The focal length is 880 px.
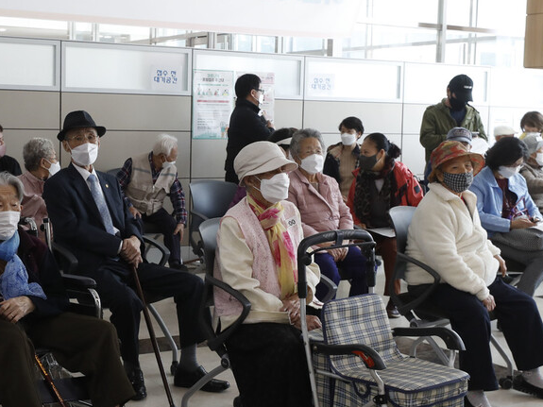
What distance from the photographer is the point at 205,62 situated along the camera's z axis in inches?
289

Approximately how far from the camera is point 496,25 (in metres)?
10.7

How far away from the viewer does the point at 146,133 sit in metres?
7.03

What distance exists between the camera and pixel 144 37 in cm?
867

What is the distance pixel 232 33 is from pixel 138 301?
4.23m

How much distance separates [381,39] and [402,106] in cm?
165

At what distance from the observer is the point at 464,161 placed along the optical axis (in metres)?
3.78

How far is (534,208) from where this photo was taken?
5.18 metres

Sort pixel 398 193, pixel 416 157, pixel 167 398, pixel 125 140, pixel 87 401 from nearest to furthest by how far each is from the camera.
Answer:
pixel 87 401, pixel 167 398, pixel 398 193, pixel 125 140, pixel 416 157

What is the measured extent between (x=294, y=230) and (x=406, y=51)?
7.10 m

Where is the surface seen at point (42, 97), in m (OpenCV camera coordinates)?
(-1.70, -0.79, 6.49)

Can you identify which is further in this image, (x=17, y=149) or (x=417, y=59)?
(x=417, y=59)

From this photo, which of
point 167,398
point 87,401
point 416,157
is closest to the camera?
point 87,401

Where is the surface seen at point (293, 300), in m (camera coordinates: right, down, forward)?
(0.08, 0.35, 3.20)

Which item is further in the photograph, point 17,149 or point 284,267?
point 17,149

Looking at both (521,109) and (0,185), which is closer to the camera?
(0,185)

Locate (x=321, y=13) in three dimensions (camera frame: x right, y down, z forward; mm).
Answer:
(429, -1644, 7769)

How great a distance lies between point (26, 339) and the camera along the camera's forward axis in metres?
2.77

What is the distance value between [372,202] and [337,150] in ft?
3.74

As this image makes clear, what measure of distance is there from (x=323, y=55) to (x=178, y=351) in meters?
4.77

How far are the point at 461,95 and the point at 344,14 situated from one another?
1.78 m

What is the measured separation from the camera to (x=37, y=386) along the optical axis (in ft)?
9.02

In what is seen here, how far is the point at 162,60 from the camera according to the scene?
712 cm
